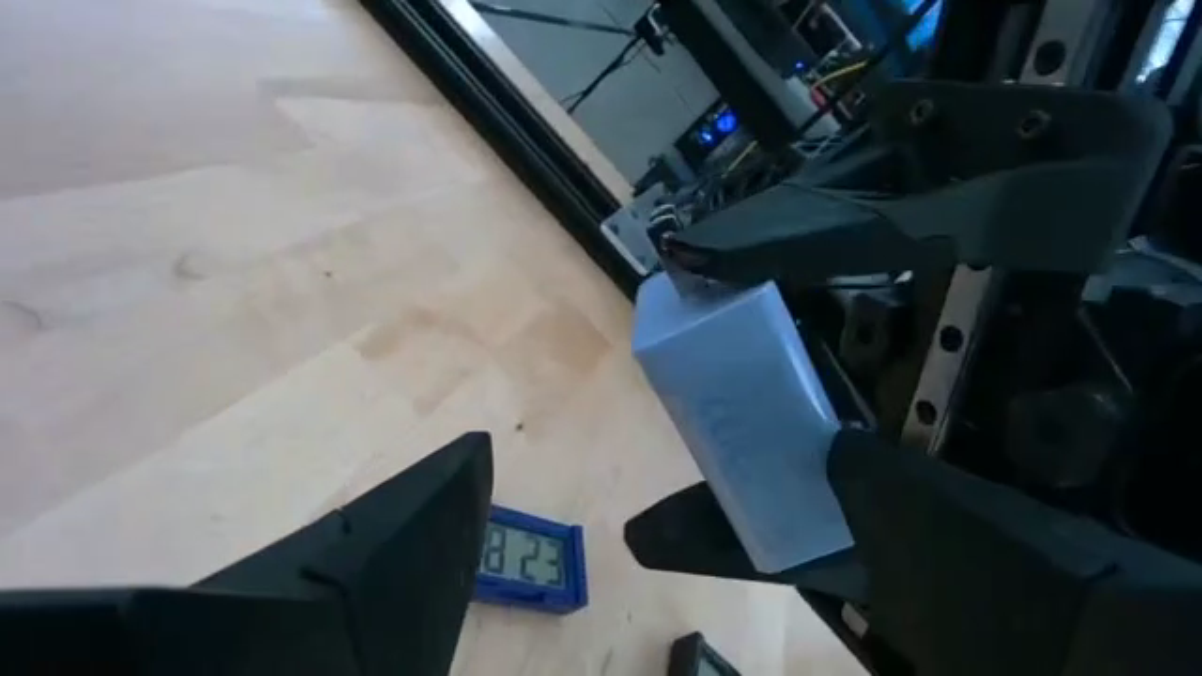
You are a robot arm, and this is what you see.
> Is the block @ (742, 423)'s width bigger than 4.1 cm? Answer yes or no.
no
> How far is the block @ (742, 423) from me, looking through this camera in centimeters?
11.1
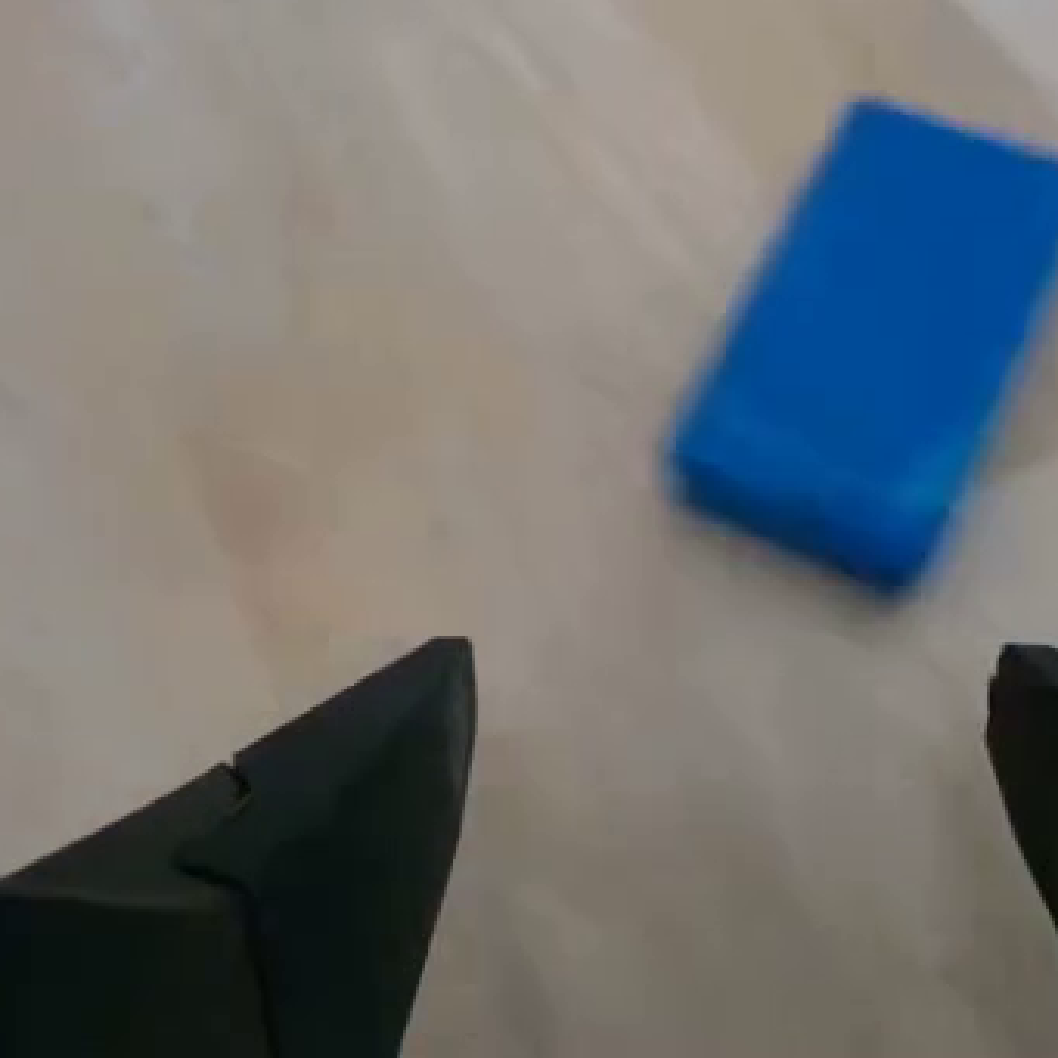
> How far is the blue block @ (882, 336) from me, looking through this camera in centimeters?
12.5
